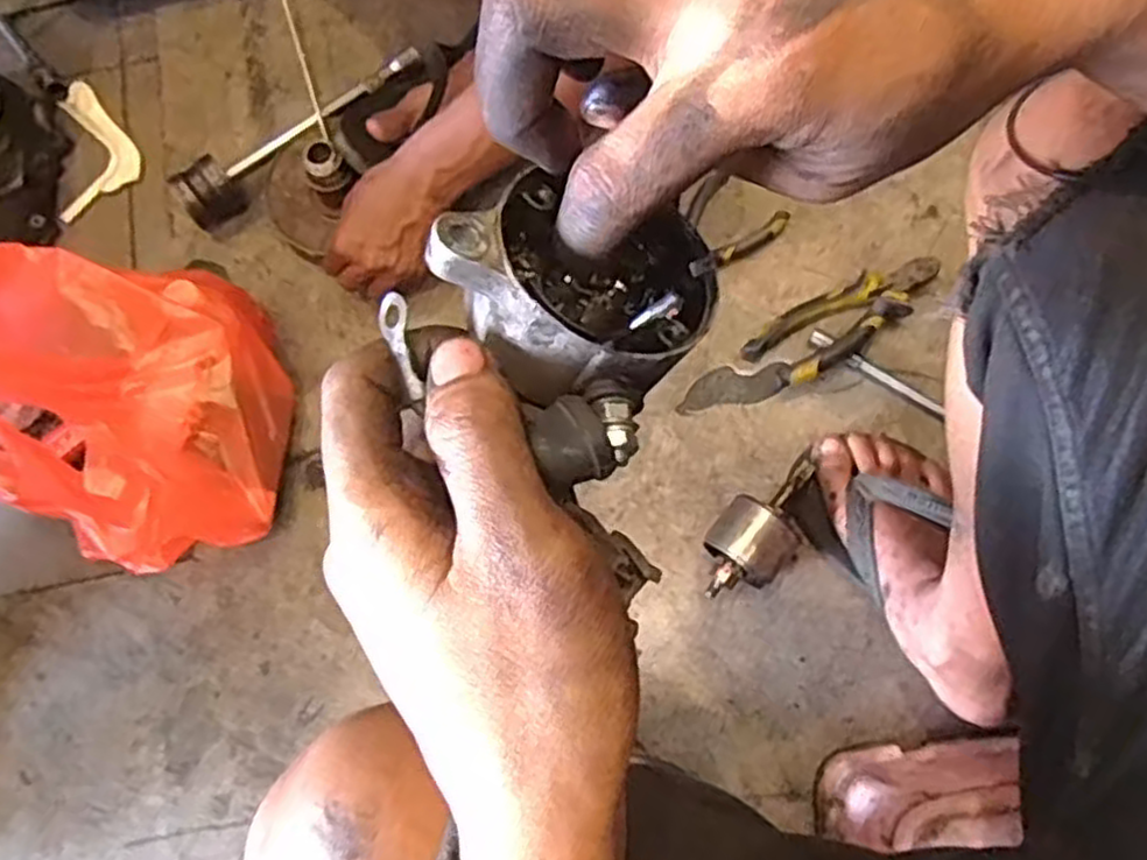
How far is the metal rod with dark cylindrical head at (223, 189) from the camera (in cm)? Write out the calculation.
Endpoints: (182, 210), (422, 55)
Actual size ≈ 27.4 cm
Apparent size = √((422 − 182)² + (210 − 55)²) = 286 px
Focal length ≈ 850 px
Depth = focal length × actual size / apparent size = 850 × 27.4 / 286 = 81.4 cm
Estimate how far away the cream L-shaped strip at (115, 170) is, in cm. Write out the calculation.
Endpoints: (72, 81), (73, 222)
Actual size ≈ 14.3 cm
Apparent size = √((73 − 72)² + (222 − 81)²) = 141 px
Depth = focal length × actual size / apparent size = 850 × 14.3 / 141 = 86.2 cm
